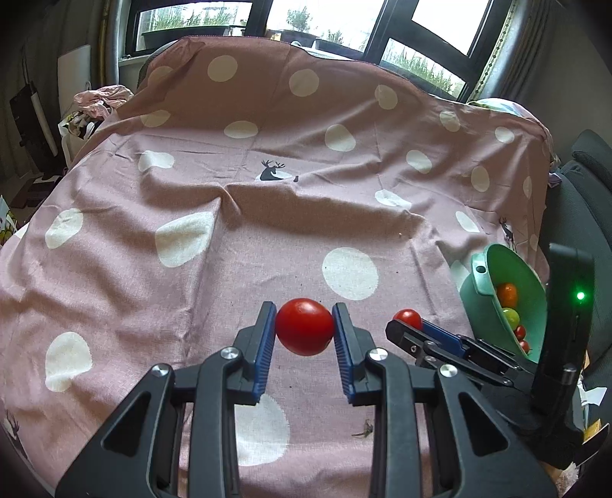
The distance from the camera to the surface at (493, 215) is 456 mm.
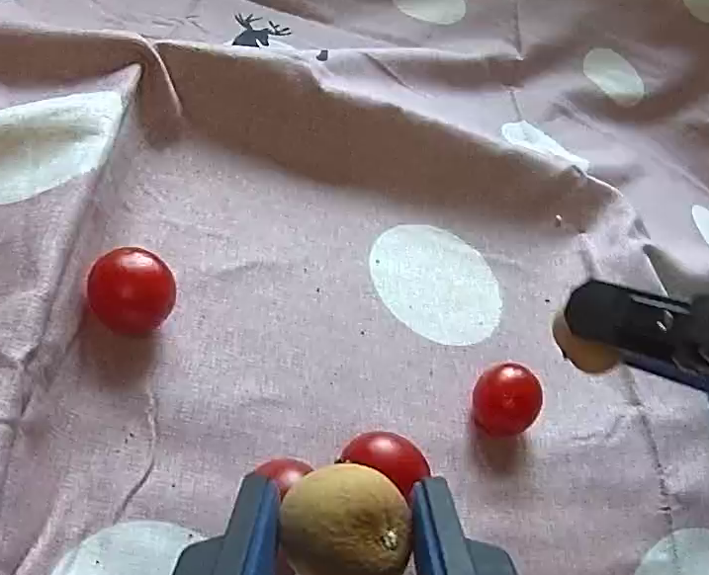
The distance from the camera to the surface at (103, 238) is 209 mm.
